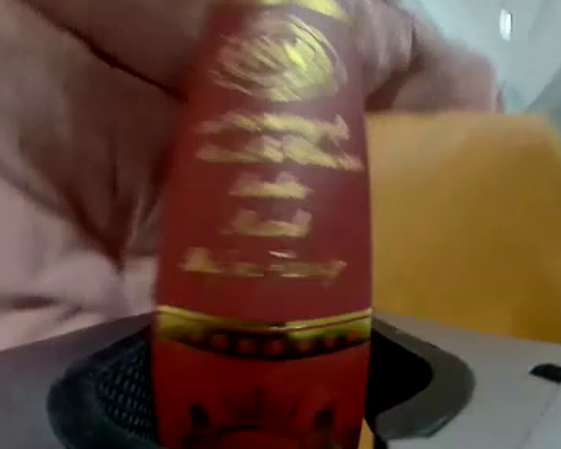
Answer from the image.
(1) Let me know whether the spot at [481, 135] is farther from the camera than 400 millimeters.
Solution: nope
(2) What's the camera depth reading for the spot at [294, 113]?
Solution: approx. 87 millimeters
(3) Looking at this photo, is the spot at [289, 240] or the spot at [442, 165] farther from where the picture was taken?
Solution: the spot at [442, 165]
